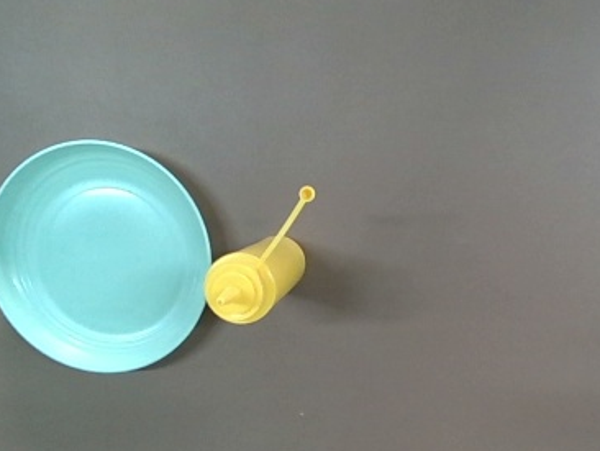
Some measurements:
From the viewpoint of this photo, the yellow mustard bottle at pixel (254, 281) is 41.3 centimeters away.
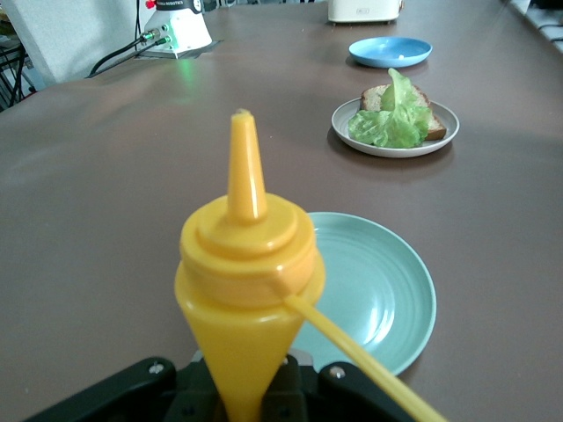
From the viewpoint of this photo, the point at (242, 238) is 8.6 centimeters away.
